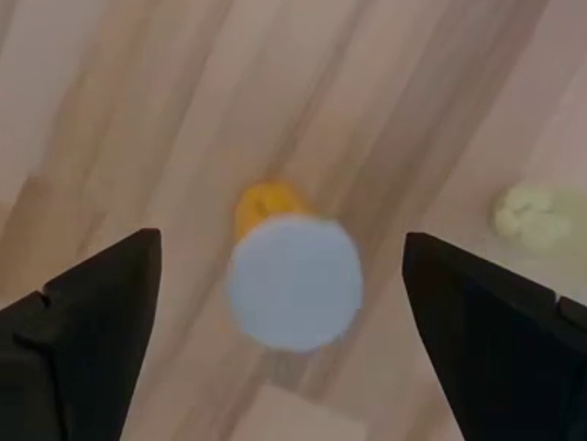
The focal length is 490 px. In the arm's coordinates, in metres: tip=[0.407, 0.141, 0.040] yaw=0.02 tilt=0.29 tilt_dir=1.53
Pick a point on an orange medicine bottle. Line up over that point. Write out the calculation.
Orange medicine bottle: at (292, 280)
Going straight down, the gripper lands at: (292, 259)
Gap right in the picture ~ -0.001 m
Gap up in the picture ~ 0.000 m
Picture right, in the arm's axes = (cos(yaw), sin(yaw)) = (cos(0.02), sin(0.02)) = (1.000, 0.020)
Picture up, in the arm's axes = (-sin(yaw), cos(yaw)) = (-0.020, 1.000)
Move = gap right * picture right + gap up * picture up = -0.001 * (1.000, 0.020) + 0.000 * (-0.020, 1.000) = (-0.001, 0.000) m
Goal = tip + move = (0.407, 0.141) + (-0.001, 0.000) = (0.406, 0.141) m
Length of the move = sqrt((-0.001)**2 + 0.000**2) = 0.001 m
Lined up to begin with (within 0.02 m)? 0.001 < 0.02, so yes
